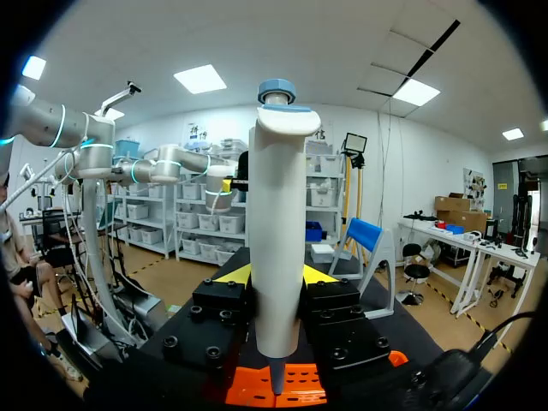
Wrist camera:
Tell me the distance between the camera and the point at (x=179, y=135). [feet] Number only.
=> 9.5
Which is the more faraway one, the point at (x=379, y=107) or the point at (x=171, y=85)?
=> point at (x=379, y=107)
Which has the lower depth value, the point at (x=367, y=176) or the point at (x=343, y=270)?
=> point at (x=343, y=270)
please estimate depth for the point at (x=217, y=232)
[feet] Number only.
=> 7.6
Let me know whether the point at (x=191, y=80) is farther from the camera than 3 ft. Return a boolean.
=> true
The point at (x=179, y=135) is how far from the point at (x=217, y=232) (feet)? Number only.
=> 6.7
